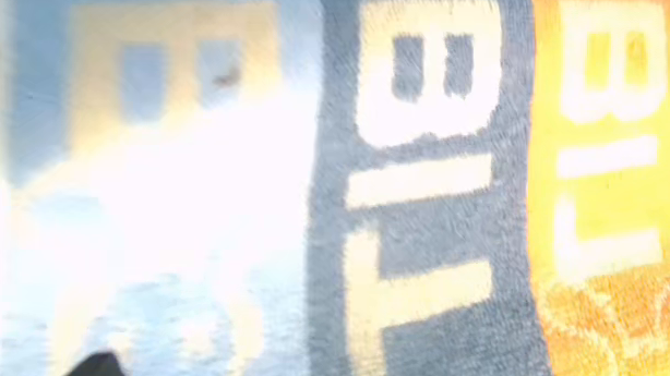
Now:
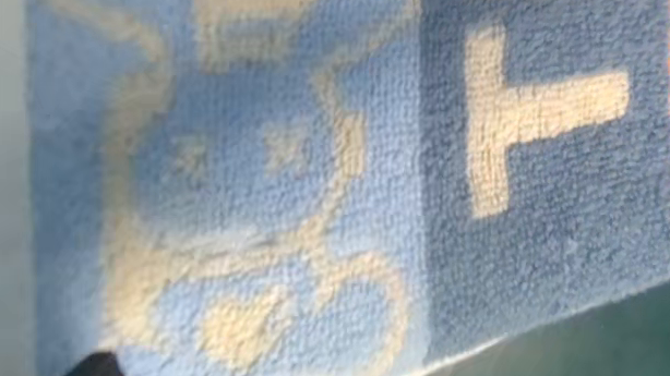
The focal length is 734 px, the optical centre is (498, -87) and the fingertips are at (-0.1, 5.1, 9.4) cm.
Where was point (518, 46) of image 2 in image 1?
[390, 246]
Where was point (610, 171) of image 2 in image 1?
[478, 346]
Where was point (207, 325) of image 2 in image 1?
out of view
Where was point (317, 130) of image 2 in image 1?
[221, 323]
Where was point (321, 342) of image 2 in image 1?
out of view
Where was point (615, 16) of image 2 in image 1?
[476, 216]
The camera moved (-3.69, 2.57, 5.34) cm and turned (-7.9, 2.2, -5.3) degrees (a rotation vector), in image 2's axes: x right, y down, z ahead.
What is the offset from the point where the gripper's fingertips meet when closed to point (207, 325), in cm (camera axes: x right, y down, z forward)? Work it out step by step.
In image 1: out of view, so can't triangulate
Depth ≈ 12.0 cm
Right of the camera ≈ -4.8 cm
Down from the camera ≈ 6.3 cm
Offset = (right, down, depth) − fingertips = (-4.8, 6.3, 12.0) − (-0.1, 5.1, 9.4) = (-4.7, 1.2, 2.6) cm
Between the fingers? no
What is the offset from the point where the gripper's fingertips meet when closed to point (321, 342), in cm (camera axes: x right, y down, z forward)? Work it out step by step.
In image 1: out of view, so can't triangulate
Depth ≈ 13.0 cm
Right of the camera ≈ -3.1 cm
Down from the camera ≈ 7.1 cm
Offset = (right, down, depth) − fingertips = (-3.1, 7.1, 13.0) − (-0.1, 5.1, 9.4) = (-3.0, 2.0, 3.6) cm
Between the fingers? no
